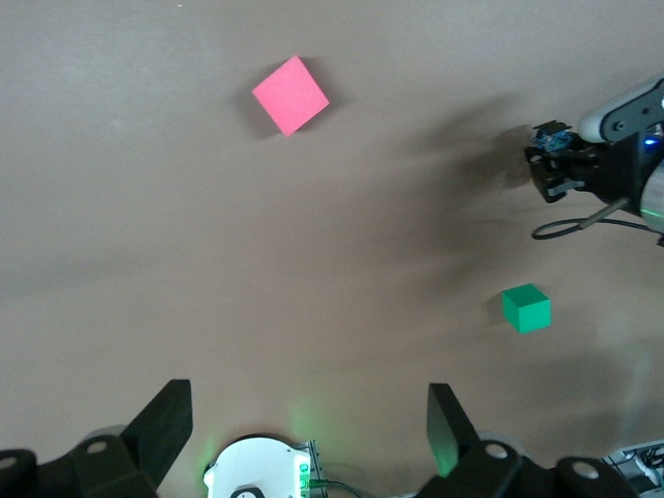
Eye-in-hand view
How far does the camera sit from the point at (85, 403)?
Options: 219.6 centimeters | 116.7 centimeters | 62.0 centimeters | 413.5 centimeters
62.0 centimeters
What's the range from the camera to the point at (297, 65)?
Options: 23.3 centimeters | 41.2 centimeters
41.2 centimeters
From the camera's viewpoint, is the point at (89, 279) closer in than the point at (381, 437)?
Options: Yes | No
Yes
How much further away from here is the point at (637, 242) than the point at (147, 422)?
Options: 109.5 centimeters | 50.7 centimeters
50.7 centimeters
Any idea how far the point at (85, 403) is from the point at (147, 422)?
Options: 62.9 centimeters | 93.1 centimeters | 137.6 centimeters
62.9 centimeters
